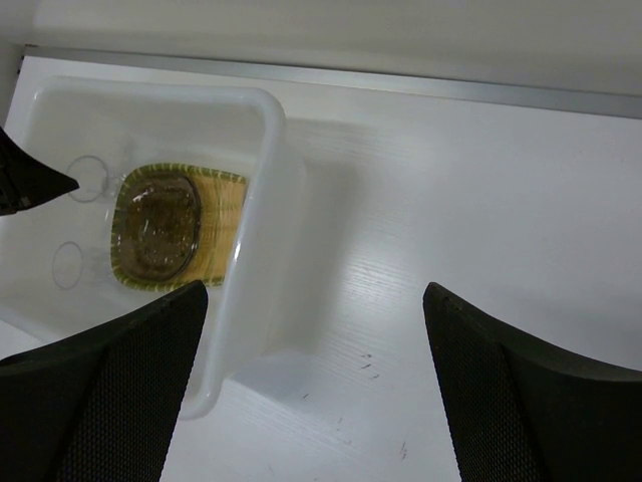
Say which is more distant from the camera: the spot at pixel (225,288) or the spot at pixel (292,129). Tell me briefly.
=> The spot at pixel (292,129), I'd say.
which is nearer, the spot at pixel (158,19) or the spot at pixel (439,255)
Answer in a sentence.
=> The spot at pixel (439,255) is closer.
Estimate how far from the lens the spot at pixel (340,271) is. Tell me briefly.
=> About 17.5 in.
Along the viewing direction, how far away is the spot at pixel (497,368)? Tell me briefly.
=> 3.3 in.
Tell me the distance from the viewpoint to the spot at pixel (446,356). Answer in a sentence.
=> The depth is 4.7 in.
